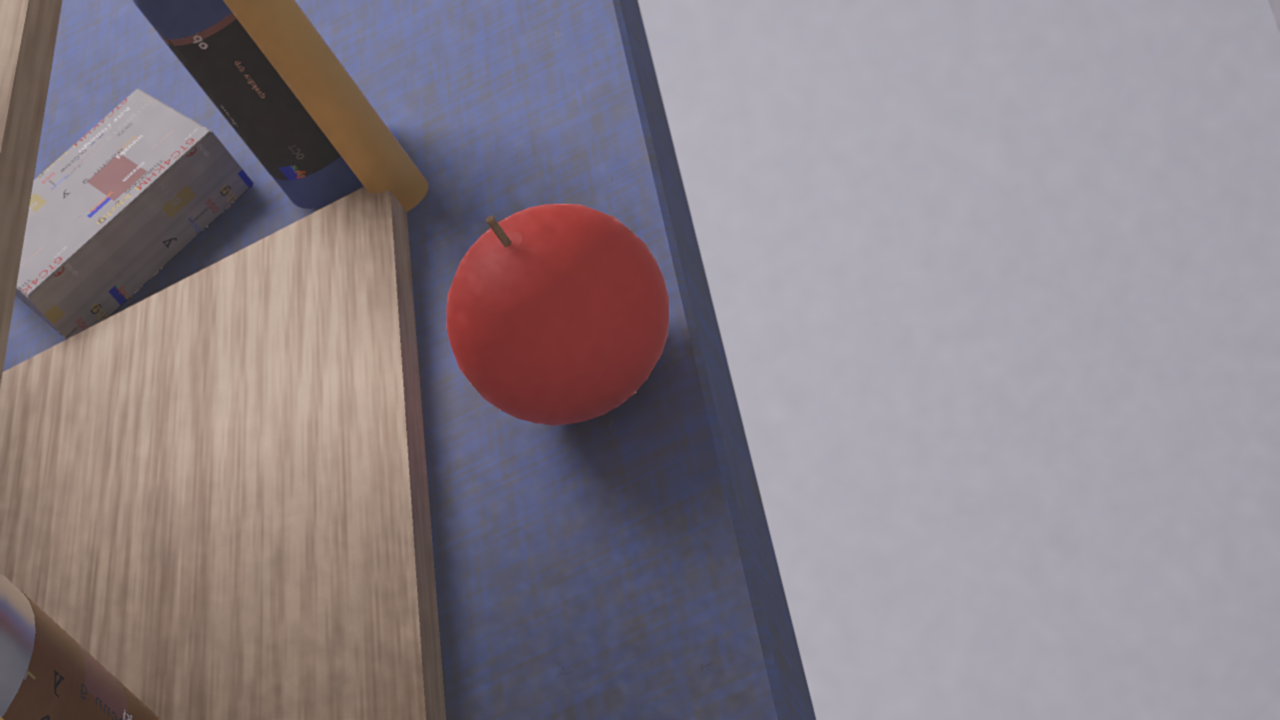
the point at <119, 280> vs the point at <1243, 454> closest	point at <119, 280>
the box @ <121, 211> z-depth (millimeters)	771
lens-to-point at <911, 469> distance (millimeters)	1827
